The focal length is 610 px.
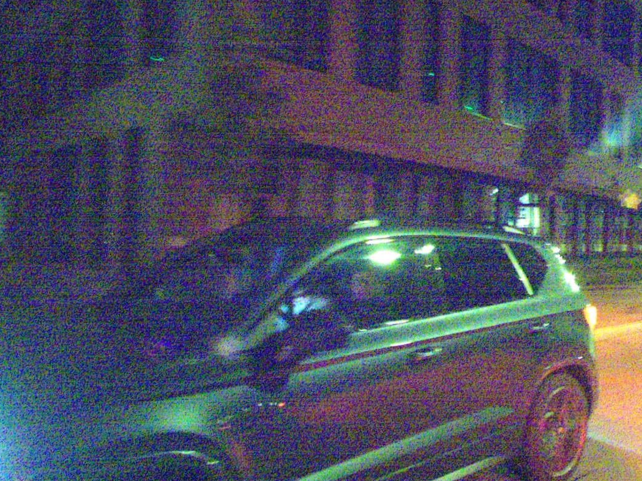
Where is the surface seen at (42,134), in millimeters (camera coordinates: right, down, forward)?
(-10008, -3697, 22987)

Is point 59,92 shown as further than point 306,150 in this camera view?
Yes

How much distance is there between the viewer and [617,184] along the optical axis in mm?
25826

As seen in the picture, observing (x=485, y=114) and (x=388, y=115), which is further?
(x=485, y=114)

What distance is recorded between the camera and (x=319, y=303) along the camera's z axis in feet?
13.3

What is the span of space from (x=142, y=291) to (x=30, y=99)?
80.6ft

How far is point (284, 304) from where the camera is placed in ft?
14.1

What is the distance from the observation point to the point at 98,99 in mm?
18020

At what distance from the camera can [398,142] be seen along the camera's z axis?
53.4 ft

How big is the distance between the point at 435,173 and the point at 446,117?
3.08 meters

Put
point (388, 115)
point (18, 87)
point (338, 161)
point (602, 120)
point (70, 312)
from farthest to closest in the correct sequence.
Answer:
point (18, 87) > point (602, 120) > point (338, 161) > point (388, 115) > point (70, 312)

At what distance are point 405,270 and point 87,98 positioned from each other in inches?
695

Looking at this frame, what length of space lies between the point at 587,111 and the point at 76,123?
62.1ft

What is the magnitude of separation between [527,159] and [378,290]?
14480mm

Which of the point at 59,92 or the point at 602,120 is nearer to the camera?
the point at 59,92

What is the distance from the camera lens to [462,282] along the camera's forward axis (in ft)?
10.3

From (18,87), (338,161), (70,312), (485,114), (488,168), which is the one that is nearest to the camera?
(70,312)

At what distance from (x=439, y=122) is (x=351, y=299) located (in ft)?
46.7

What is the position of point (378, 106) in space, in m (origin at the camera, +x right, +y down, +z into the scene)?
(1.51, -3.37, 15.72)

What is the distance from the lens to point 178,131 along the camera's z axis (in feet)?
47.2

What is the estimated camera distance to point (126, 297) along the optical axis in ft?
12.0

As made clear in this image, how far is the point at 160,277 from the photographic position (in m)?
3.71

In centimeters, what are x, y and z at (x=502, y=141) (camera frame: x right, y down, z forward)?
(594, -311, 1937)
